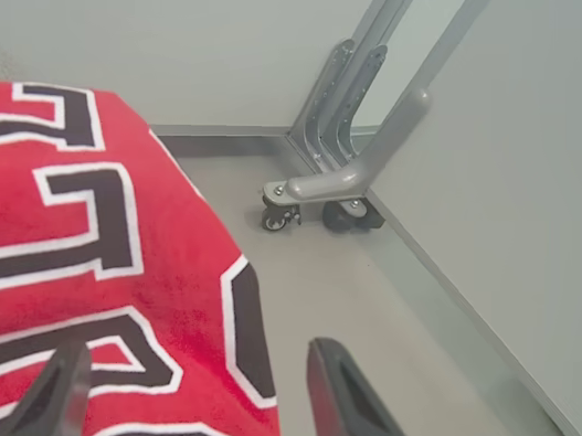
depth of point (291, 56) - 79 cm
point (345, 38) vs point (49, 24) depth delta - 22 cm
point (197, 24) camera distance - 68 cm
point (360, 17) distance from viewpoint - 80 cm
